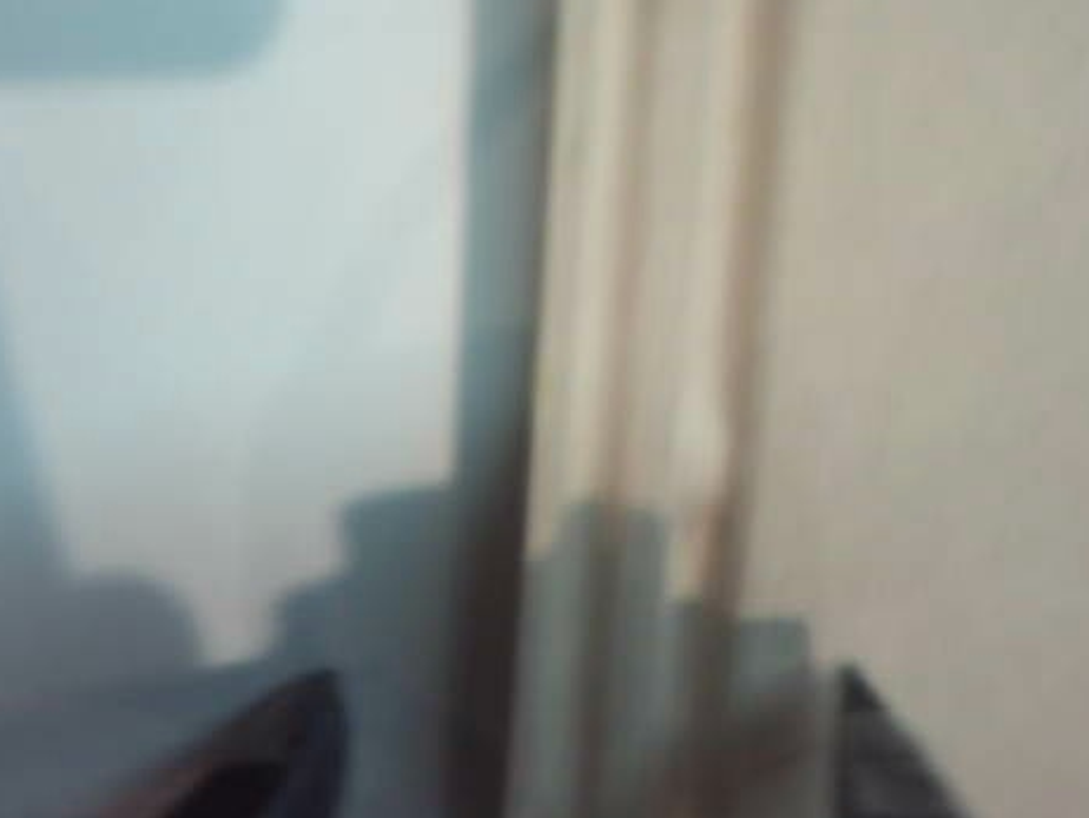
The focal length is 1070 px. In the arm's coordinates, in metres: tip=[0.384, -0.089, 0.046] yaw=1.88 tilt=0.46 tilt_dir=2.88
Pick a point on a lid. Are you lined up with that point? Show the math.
Lid: at (1043, 255)
Where the gripper would land: (563, 660)
Offset right in the image ≈ 0.052 m
Offset up in the image ≈ 0.039 m
Image right, in the arm's axes = (cos(yaw), sin(yaw)) = (cos(1.88), sin(1.88)) = (-0.304, 0.953)
Image up, in the arm's axes = (-sin(yaw), cos(yaw)) = (-0.953, -0.304)
Move = offset right × image right + offset up × image up = 0.052 × (-0.304, 0.953) + 0.039 × (-0.953, -0.304) = (-0.053, 0.038) m
Target = tip + move = (0.384, -0.089) + (-0.053, 0.038) = (0.331, -0.051) m
Distance to move = √((-0.053)² + 0.038²) = 0.065 m
Lined up (within 0.02 m)? 0.065 ≥ 0.02, so no
